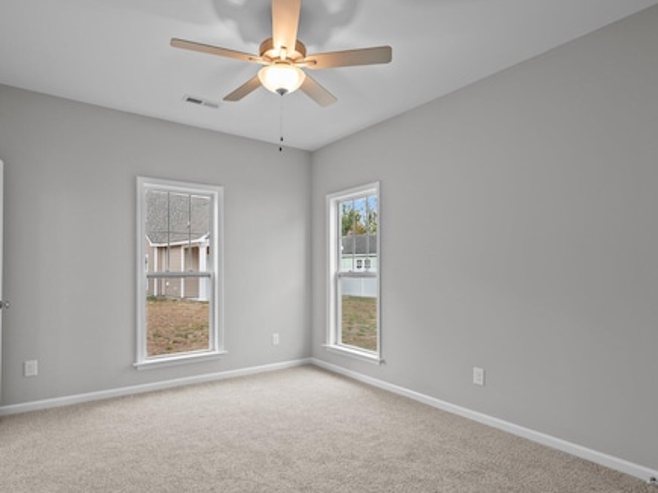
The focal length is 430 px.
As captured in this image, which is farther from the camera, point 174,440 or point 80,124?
point 80,124

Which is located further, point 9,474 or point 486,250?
point 486,250

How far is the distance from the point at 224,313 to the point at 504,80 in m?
3.36

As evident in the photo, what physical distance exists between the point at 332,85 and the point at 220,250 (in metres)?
2.07

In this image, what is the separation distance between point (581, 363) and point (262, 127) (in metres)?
3.52

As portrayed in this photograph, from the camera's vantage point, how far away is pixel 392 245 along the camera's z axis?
14.1ft

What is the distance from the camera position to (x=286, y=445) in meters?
2.86

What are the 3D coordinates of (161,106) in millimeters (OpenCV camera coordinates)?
(-1546, -1271, 3932)

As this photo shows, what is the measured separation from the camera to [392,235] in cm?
432

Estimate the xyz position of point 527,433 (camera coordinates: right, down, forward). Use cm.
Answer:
(142, 135, 310)

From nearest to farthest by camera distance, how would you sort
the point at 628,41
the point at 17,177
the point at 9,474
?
1. the point at 9,474
2. the point at 628,41
3. the point at 17,177

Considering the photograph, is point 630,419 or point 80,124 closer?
point 630,419

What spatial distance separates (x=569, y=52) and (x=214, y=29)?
2327 millimetres

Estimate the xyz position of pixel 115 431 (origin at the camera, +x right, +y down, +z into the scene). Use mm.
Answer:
(-1588, 1378, 3008)

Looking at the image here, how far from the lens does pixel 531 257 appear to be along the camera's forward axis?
125 inches

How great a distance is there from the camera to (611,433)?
8.80 feet

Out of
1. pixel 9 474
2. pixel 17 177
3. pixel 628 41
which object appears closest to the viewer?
pixel 9 474

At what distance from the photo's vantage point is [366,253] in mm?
4756

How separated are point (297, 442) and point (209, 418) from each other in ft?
2.81

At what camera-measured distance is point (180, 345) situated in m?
4.50

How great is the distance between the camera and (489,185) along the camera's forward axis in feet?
11.4

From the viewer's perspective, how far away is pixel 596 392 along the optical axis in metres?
2.77

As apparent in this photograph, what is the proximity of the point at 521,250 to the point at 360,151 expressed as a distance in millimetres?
2094
